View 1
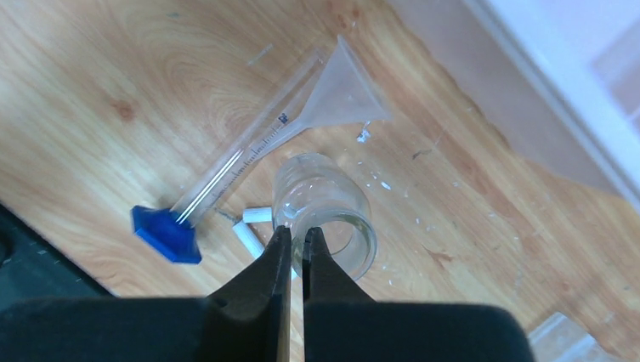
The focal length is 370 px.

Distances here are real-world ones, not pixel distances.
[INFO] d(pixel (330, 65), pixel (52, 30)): 192mm
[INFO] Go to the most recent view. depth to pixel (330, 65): 259mm
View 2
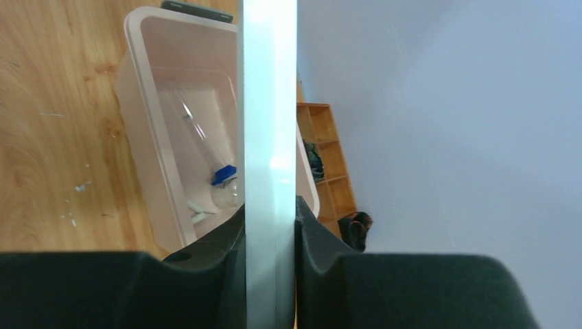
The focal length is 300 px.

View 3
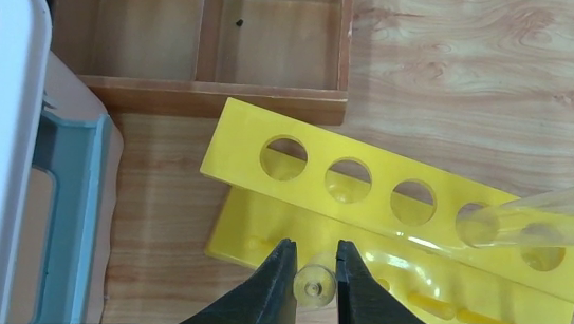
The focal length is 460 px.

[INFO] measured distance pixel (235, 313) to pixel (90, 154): 124mm
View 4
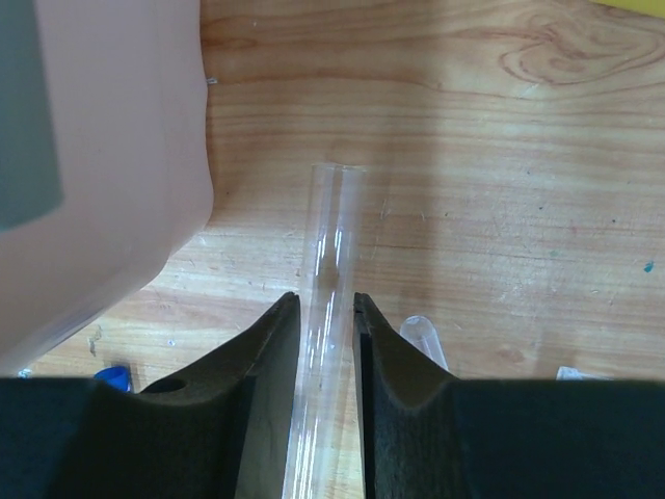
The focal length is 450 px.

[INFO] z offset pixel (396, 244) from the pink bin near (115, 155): 49mm
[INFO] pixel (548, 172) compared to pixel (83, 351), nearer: pixel (548, 172)
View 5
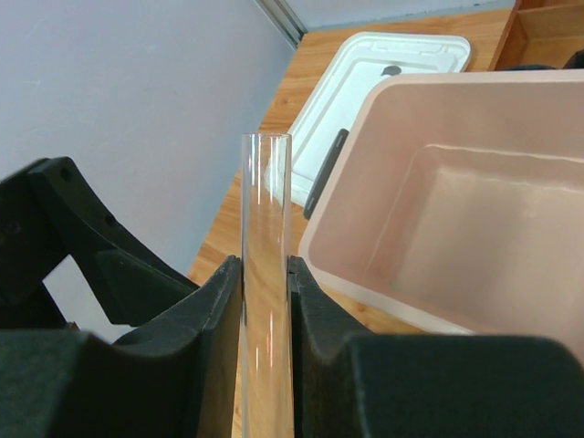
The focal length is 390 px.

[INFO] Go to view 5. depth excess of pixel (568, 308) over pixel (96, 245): 154mm
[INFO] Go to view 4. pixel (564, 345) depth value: 151mm
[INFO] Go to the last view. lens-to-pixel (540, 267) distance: 375mm
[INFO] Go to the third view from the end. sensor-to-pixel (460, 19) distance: 321mm
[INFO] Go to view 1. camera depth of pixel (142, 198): 271mm
